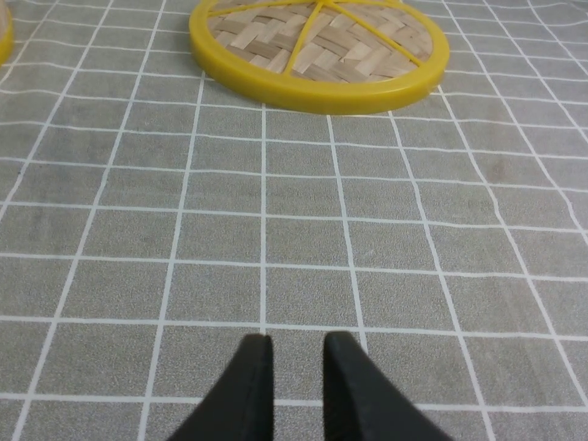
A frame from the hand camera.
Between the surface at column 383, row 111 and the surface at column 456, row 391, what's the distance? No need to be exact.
My estimate is 24 cm.
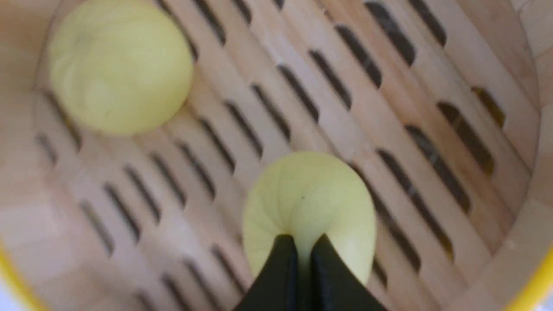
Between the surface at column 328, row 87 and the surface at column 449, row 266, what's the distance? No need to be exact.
My estimate is 8 cm.
